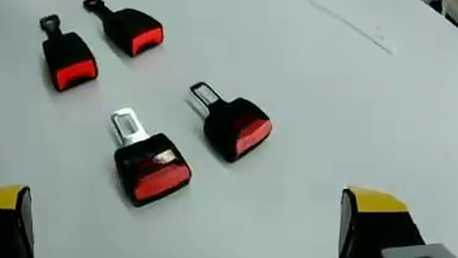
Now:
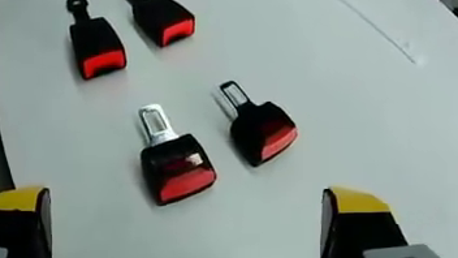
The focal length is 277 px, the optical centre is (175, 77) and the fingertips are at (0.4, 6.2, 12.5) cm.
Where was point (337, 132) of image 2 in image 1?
[314, 124]
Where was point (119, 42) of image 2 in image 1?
[89, 53]
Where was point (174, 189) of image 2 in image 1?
[148, 187]
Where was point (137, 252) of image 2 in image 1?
[117, 253]
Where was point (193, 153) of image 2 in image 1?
[165, 150]
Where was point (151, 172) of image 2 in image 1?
[125, 172]
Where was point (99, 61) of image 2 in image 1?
[71, 73]
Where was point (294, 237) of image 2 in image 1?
[278, 230]
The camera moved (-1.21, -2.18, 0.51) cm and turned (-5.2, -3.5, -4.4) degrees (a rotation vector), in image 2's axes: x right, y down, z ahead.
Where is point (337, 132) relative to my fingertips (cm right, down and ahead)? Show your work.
In image 1: (314, 124)
Lens distortion: too large to triangulate
Depth by eye ≈ 26.6 cm
Right of the camera ≈ 18.0 cm
Down from the camera ≈ 6.1 cm
Offset = (right, down, depth) - fingertips = (18.0, 6.1, 26.6) - (0.4, 6.2, 12.5) = (17.6, -0.1, 14.1) cm
Between the fingers? no
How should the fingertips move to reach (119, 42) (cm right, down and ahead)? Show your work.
In image 1: (89, 53)
Lens distortion: small
Corrected for the turn = (89, 53) rotated by (5.2, 3.5, 4.4) degrees = (109, 22)
Parallax in y = 22 - 42 = -20 px
Pixels from centre = 22 - 77 = -55 px
Depth = (focal length * move down - pixels from centre * move ahead) / parallax = (277 * (-2.18) - (-55) * 0.51) / (-20) = (-603.86 - (-28.05)) / (-20) = -575.81 / (-20) = 28.8 cm
Right of the camera ≈ -6.0 cm
Down from the camera ≈ -3.8 cm
Offset = (right, down, depth) - fingertips = (-6.0, -3.8, 28.8) - (0.4, 6.2, 12.5) = (-6.4, -10.0, 16.3) cm
Between the fingers? no
